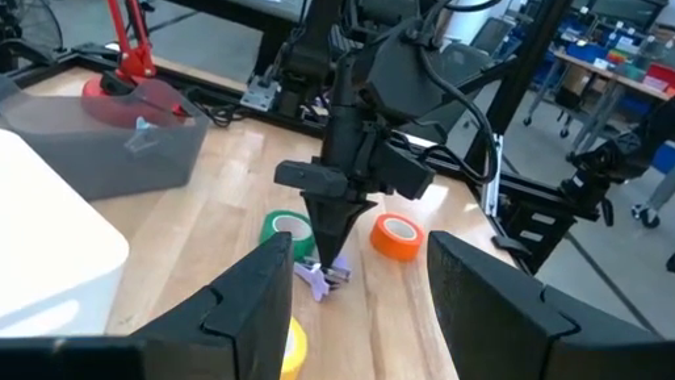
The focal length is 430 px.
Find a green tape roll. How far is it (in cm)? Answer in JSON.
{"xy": [284, 221], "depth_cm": 46.2}
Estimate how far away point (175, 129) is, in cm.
44.7
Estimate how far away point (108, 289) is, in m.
0.265
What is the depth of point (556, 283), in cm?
232.9
